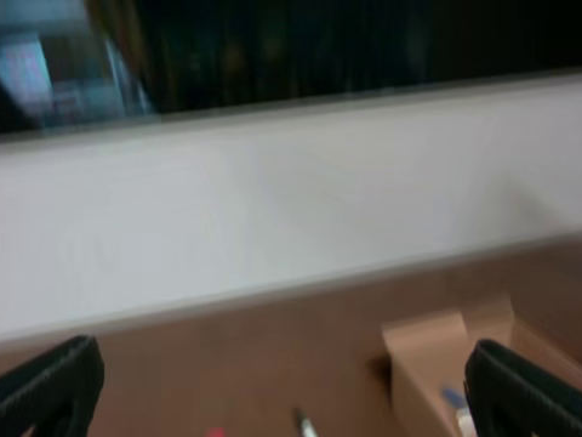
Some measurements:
When you look at this photo, can you tell me which of the two, the spot at (159, 174) or the spot at (439, 209), is positioned farther away from the camera that took it? Answer in JSON.
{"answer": "spot at (439, 209)"}
Estimate the distance between the camera and the spot at (456, 288). [m] Answer in JSON.
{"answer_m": 0.782}
Measure the spot at (36, 27) to the spot at (456, 288), straight line. [m] Answer in JSON.
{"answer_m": 0.889}
is the camera less than 0.3 m away from the spot at (347, 29)
Answer in JSON.
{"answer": false}
What's the range from the camera to the spot at (485, 120)? [m] Answer in JSON.
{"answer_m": 0.848}
